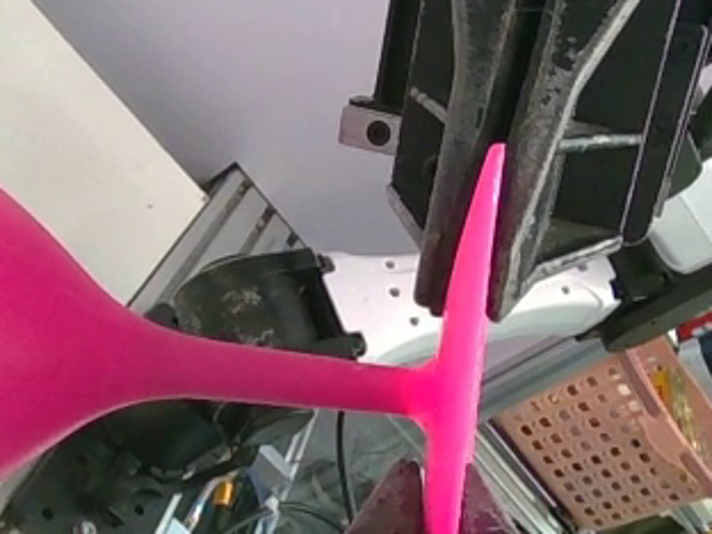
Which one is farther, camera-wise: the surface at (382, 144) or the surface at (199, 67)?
The surface at (199, 67)

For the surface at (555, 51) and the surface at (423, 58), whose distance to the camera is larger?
The surface at (423, 58)

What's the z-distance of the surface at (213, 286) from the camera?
44.0 cm

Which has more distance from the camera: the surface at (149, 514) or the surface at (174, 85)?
The surface at (174, 85)

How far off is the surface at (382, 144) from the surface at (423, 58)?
2.6 cm

